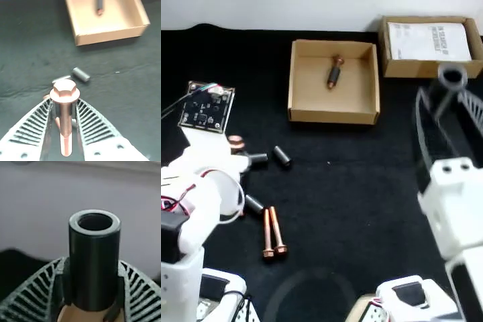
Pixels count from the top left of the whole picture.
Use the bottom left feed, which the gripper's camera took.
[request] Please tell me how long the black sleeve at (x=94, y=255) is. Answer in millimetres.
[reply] 43 mm
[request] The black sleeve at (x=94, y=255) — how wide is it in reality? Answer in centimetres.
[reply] 2.0 cm
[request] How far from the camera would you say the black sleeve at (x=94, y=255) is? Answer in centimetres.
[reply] 11.7 cm
